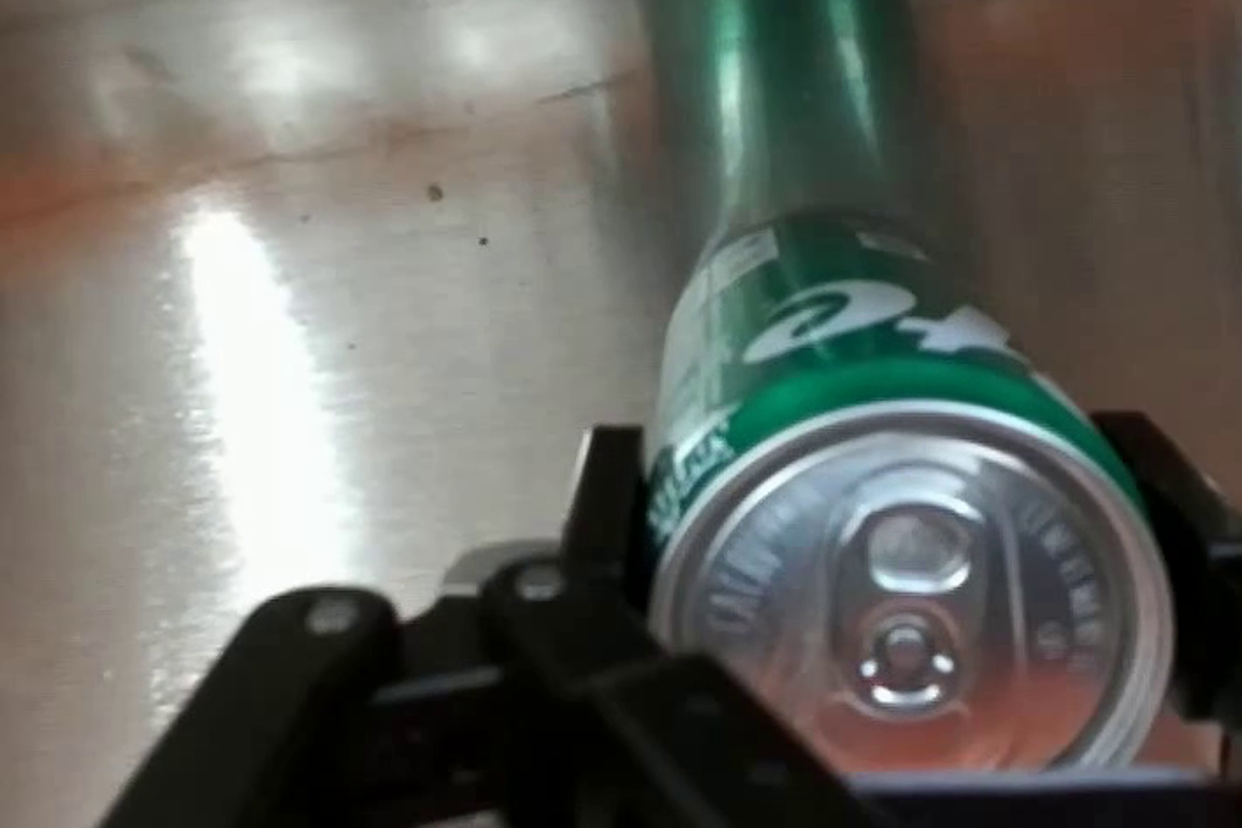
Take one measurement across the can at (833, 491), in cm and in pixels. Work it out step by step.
True size ≈ 5.0 cm
Edges: (650, 495), (1133, 486)
Size in pixels = √((1133 - 650)² + (495 - 486)²) = 483 px
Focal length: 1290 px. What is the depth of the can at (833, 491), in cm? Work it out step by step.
Depth = focal length · true size / size in pixels = 1290 · 5.0 / 483 = 13.4 cm
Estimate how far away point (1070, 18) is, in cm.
20.7
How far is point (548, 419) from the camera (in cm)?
23.3
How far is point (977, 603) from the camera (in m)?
0.135
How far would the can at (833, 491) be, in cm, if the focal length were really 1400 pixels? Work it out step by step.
Depth = focal length · true size / size in pixels = 1400 · 5.0 / 483 = 14.5 cm
